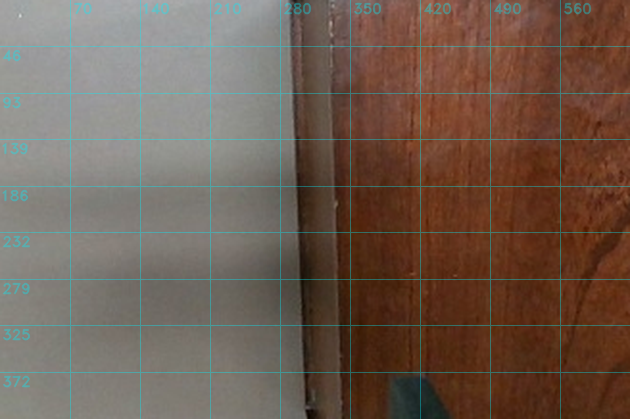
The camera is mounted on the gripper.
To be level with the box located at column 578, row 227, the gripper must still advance 20.5cm.
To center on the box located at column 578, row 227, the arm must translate right.
